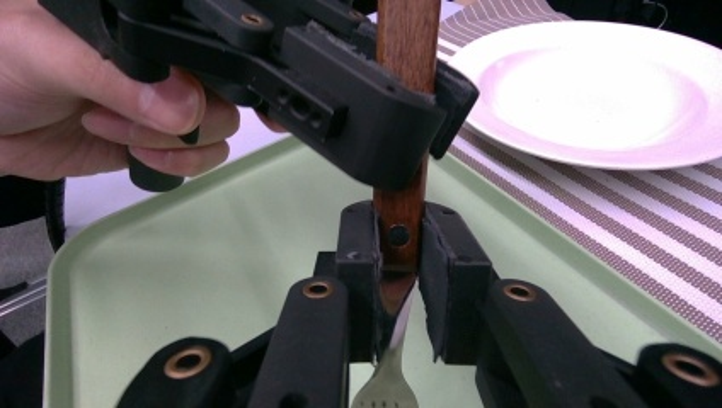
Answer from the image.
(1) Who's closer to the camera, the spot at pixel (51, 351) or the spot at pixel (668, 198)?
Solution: the spot at pixel (51, 351)
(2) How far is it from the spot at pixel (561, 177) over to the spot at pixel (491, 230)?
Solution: 0.074 m
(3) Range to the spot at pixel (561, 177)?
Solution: 0.257 m
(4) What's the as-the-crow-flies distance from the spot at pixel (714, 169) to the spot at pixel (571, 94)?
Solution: 0.112 m
